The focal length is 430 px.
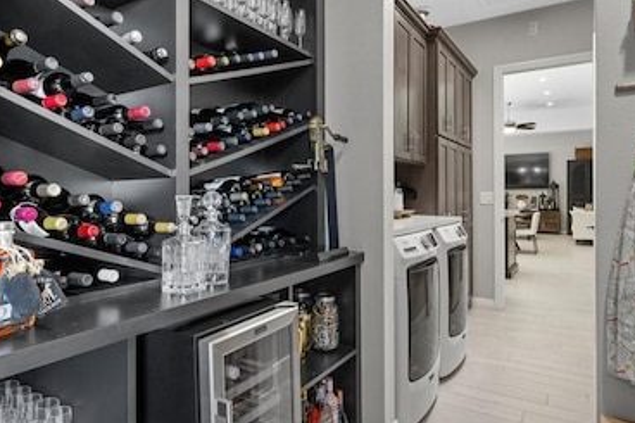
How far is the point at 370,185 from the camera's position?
215 centimetres

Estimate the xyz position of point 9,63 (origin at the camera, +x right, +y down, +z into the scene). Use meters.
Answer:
(-0.87, -0.42, 1.12)

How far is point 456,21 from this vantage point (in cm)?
495

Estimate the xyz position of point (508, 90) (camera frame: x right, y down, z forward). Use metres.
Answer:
(3.46, -2.25, 8.05)

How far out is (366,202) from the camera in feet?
7.09

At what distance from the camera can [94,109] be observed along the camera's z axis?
1.28 m

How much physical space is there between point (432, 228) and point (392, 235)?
716mm

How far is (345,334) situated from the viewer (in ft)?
7.21

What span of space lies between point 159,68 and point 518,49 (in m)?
4.60

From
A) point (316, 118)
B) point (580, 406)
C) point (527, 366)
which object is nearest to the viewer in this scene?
point (316, 118)

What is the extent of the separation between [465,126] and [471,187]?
2.39 ft

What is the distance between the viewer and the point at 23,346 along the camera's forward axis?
2.66ft

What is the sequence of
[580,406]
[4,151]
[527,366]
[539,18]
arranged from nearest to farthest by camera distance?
[4,151]
[580,406]
[527,366]
[539,18]

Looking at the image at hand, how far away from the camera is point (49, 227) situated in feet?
3.42

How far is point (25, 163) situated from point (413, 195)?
10.8 ft

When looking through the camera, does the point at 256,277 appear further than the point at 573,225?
No

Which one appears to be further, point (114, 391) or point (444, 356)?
point (444, 356)

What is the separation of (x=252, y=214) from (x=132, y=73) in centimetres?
77

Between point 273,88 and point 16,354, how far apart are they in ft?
5.68

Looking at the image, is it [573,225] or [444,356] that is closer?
[444,356]

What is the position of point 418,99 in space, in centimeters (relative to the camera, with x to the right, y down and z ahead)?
(83, -95, 363)

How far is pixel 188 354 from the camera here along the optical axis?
1097 millimetres

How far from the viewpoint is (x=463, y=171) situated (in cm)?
474
